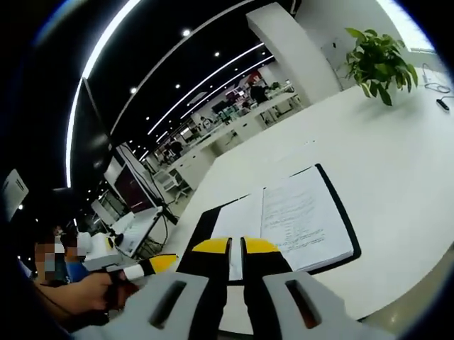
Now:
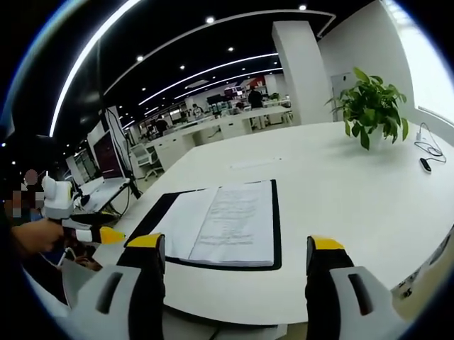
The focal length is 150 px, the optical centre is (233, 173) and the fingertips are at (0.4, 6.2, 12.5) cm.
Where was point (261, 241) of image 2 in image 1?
[333, 233]
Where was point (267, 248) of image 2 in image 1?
[342, 239]
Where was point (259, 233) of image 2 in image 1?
[328, 225]
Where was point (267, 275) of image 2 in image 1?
[351, 266]
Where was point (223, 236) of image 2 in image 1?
[289, 240]
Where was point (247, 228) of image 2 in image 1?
[312, 224]
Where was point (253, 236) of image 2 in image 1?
[323, 231]
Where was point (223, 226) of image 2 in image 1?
[285, 229]
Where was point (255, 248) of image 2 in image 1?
[329, 243]
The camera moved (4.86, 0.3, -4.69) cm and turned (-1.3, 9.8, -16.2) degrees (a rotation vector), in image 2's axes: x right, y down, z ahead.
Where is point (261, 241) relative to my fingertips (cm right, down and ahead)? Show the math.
Match in image 1: (333, 233)
Lens distortion: too large to triangulate
Depth by eye: about 28.6 cm
Right of the camera: about 5.9 cm
Down from the camera: about 14.2 cm
From the fingertips = (right, down, depth) - fingertips = (5.9, 14.2, 28.6) - (0.4, 6.2, 12.5) = (5.5, 8.0, 16.1) cm
Would closing now pinch that exact spot? no
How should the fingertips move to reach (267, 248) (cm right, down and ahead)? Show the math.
Match in image 1: (342, 239)
Lens distortion: too large to triangulate
Depth by eye: about 26.5 cm
Right of the camera: about 6.7 cm
Down from the camera: about 14.9 cm
From the fingertips = (right, down, depth) - fingertips = (6.7, 14.9, 26.5) - (0.4, 6.2, 12.5) = (6.3, 8.7, 14.0) cm
Would closing now pinch that exact spot? no
